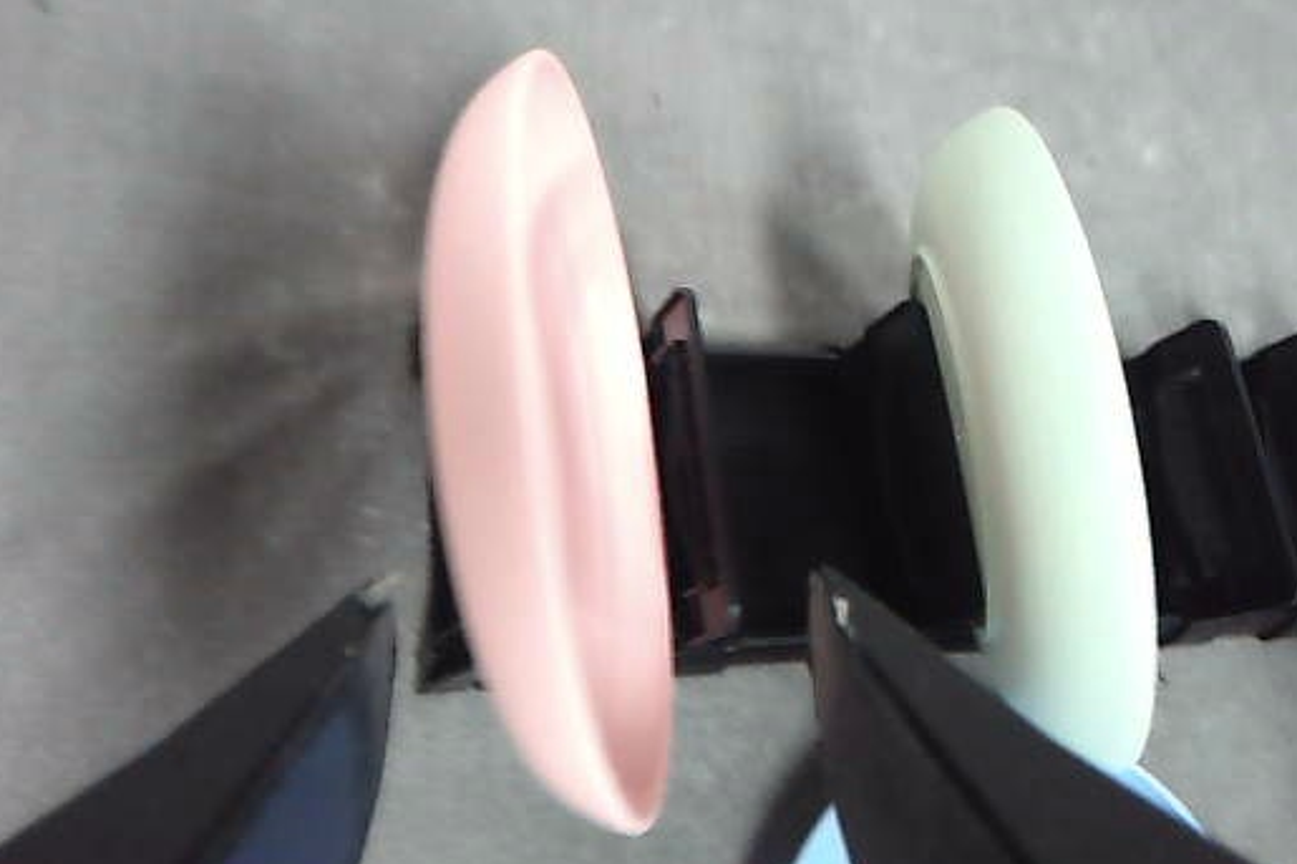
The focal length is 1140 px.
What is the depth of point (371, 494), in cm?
38.0
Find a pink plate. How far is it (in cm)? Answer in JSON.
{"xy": [532, 358], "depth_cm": 23.1}
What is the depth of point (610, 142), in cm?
46.5
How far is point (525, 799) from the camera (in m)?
0.36
